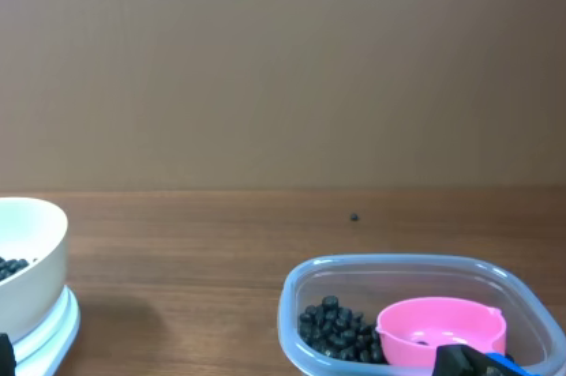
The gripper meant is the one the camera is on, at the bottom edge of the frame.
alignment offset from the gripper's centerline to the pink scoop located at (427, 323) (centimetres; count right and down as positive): 13.4, 12.9
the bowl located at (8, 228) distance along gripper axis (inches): 11.2
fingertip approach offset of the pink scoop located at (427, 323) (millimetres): 168
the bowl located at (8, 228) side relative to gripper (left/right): left
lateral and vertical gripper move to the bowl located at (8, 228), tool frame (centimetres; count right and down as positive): -20.4, 11.8
